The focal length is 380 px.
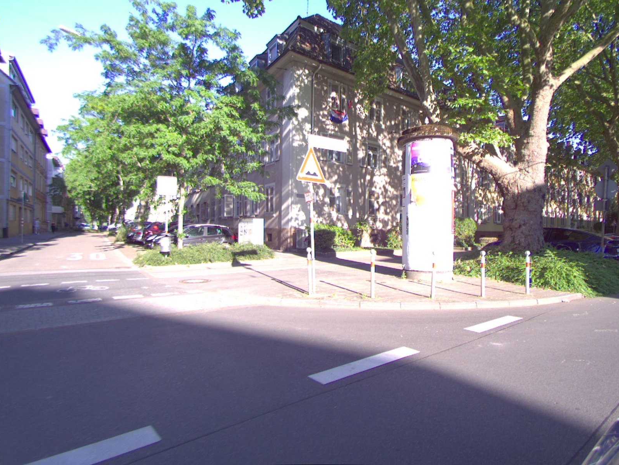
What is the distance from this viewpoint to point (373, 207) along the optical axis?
24390 mm

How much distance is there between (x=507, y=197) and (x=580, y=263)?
3297 mm

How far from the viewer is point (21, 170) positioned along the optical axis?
36951 millimetres

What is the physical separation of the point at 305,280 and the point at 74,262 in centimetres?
1036

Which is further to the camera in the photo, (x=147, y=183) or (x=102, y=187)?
(x=102, y=187)

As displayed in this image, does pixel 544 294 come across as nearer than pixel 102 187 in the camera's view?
Yes

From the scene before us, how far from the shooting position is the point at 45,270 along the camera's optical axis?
1248cm

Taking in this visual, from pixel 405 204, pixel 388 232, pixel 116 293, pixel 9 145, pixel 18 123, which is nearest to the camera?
pixel 116 293

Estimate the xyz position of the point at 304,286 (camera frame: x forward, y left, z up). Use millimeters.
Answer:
(8813, 109, -1191)

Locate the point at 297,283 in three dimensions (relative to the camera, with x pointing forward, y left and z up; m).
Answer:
(9.41, 0.29, -1.19)

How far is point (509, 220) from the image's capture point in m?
12.4

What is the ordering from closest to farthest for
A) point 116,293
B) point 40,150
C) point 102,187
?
point 116,293
point 40,150
point 102,187

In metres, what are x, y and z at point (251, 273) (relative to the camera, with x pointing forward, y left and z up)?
(11.26, 1.67, -1.14)

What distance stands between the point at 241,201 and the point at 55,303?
824 inches

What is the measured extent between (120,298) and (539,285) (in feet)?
31.5

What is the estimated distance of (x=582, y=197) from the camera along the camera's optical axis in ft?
169

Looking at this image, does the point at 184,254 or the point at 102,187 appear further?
the point at 102,187

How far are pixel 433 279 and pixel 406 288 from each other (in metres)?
1.77

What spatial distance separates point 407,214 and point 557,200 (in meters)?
43.9

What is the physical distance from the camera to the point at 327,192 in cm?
2209

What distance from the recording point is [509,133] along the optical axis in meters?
12.0

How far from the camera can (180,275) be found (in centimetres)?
1077

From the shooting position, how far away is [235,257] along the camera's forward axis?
15104mm
